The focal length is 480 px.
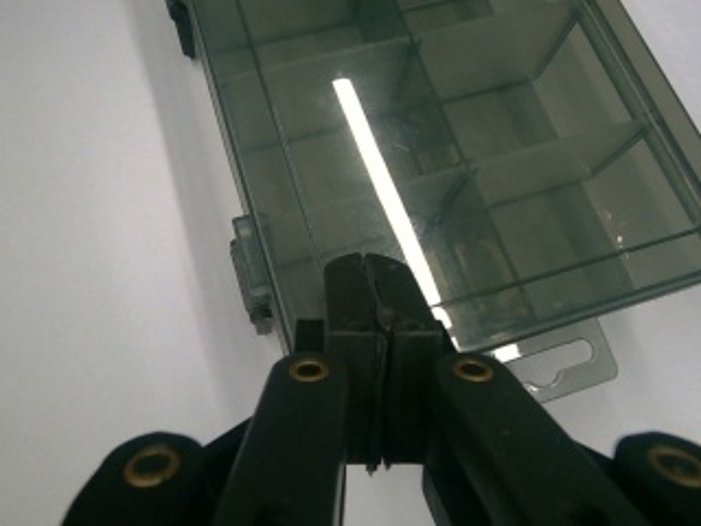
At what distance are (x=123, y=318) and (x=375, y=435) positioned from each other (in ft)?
0.375

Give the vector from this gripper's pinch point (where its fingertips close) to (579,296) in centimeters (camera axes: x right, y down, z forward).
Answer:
(5.9, 0.3, 1.9)

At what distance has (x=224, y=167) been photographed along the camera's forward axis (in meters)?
0.179

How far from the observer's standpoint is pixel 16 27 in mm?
189

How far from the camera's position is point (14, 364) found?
5.91 inches

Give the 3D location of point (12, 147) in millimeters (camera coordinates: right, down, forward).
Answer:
(-129, -44, 173)

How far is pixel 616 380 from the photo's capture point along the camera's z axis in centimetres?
17.0

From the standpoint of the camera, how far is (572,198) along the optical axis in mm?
188

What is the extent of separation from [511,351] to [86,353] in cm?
13.4

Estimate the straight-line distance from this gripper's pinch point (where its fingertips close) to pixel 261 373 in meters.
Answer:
0.063

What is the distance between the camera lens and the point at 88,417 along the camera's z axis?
148mm

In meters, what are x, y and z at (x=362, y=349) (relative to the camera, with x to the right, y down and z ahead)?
(0.002, 0.014, 0.078)

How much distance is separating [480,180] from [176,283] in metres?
0.107

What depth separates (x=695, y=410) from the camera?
0.170 m

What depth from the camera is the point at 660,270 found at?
135 mm

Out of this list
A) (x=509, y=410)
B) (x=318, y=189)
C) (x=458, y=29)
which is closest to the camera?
(x=509, y=410)

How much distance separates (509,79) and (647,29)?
77 millimetres

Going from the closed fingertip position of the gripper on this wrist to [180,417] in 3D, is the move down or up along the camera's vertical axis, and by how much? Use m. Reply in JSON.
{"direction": "down", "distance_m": 0.044}

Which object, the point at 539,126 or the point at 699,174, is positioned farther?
the point at 539,126

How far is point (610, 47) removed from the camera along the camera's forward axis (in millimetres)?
161

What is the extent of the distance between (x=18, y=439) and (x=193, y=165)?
0.109 m

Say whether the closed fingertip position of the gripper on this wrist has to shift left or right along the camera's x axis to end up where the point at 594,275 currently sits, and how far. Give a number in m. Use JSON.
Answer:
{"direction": "right", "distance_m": 0.065}

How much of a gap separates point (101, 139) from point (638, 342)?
21.3 cm

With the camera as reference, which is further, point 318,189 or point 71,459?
point 318,189

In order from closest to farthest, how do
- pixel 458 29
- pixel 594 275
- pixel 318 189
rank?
pixel 594 275
pixel 458 29
pixel 318 189

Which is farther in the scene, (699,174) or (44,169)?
(44,169)

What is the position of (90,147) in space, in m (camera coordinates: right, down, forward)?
(-0.100, -0.044, 0.176)
